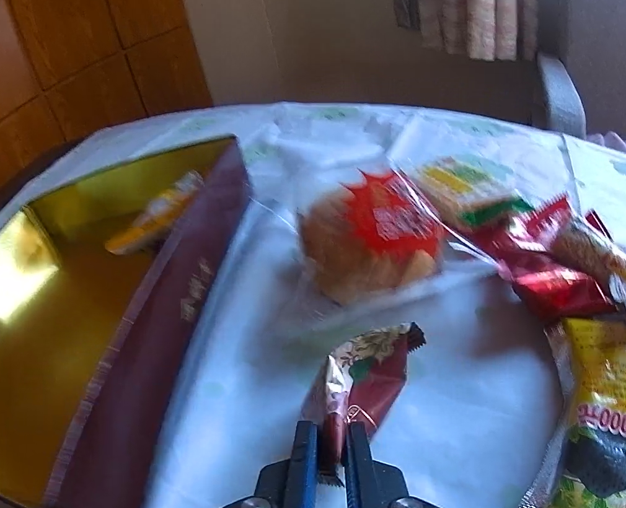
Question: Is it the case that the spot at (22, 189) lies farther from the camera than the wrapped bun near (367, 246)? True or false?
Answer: true

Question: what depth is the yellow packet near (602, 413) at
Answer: around 105 mm

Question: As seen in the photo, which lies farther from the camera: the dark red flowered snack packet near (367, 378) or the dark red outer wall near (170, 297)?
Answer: the dark red outer wall

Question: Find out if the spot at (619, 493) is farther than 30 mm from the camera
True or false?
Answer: true

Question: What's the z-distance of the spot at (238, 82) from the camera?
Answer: around 1630 mm

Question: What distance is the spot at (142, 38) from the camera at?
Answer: around 1322 mm

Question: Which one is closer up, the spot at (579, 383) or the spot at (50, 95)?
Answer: the spot at (579, 383)

